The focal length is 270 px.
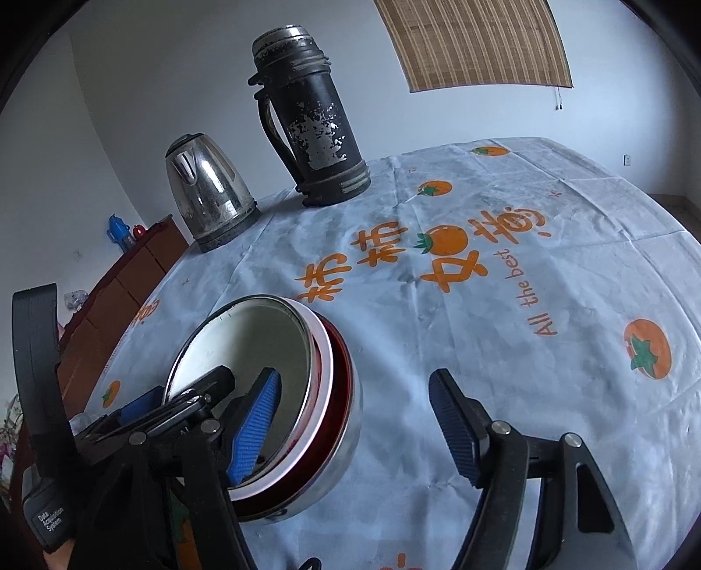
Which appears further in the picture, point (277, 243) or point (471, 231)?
point (277, 243)

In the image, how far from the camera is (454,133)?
1.338m

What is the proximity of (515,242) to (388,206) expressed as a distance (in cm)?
18.9

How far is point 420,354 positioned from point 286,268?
207 mm

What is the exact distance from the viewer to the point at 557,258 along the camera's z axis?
0.190 m

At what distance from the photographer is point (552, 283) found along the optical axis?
176 millimetres

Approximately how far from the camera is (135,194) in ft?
5.792

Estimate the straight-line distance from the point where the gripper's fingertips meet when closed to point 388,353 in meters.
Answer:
0.061

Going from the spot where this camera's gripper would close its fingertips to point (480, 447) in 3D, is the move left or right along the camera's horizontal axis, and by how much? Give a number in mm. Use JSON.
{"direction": "right", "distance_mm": 36}

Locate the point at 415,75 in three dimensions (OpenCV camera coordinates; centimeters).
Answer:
(36.8, -133.7, 113.7)

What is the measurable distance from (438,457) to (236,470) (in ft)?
0.350

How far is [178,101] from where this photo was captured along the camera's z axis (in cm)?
122.5

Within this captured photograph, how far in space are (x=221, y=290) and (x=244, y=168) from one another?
1.697m

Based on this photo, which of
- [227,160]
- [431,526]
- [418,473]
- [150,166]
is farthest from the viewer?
[150,166]

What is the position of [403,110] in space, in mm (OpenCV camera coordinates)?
(298, -1135, 1288)

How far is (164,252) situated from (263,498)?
7.968ft

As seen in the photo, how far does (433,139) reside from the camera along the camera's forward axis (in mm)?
1389

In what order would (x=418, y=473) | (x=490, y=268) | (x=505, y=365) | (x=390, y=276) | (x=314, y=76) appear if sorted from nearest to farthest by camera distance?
(x=418, y=473), (x=505, y=365), (x=490, y=268), (x=390, y=276), (x=314, y=76)

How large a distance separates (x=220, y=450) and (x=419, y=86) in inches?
70.31

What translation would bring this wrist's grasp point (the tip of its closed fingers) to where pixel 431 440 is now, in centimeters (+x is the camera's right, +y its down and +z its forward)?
(4.2, 4.1, 0.2)

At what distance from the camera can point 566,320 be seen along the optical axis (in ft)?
0.489

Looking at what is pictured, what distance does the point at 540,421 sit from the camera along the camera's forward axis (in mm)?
113

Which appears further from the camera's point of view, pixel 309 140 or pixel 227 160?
pixel 227 160

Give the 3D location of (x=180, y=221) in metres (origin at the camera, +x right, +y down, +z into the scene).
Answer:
(-1.552, -0.718, 1.973)

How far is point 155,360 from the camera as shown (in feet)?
0.910

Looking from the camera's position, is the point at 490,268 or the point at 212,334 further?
the point at 490,268

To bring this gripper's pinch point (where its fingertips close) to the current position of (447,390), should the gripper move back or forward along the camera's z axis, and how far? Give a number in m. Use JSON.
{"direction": "back", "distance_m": 0.036}
